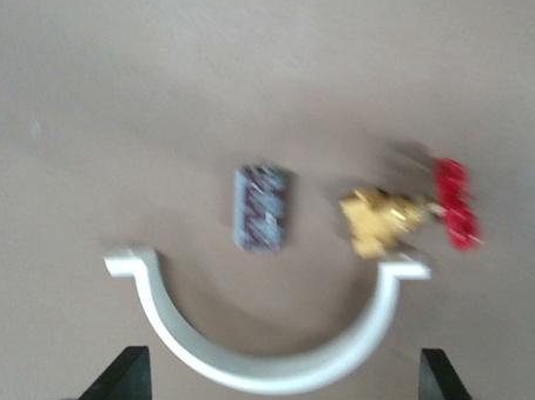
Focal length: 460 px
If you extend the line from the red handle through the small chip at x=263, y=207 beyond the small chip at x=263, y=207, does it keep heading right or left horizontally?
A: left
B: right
A
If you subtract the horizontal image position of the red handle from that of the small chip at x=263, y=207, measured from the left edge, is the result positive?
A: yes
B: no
B
